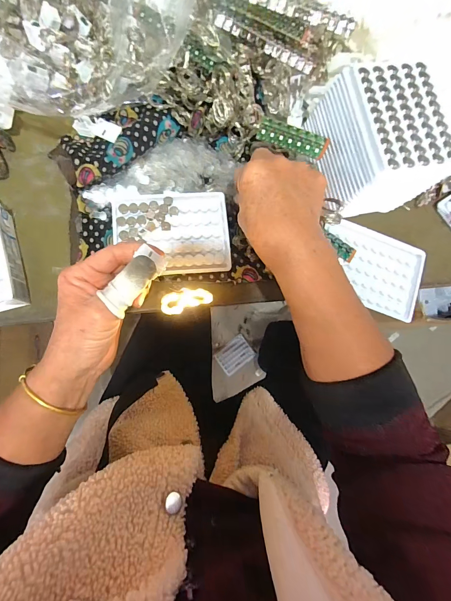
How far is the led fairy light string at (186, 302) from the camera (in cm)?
28.2
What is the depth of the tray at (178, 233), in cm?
33.8
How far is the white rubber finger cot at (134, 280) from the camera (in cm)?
24.0
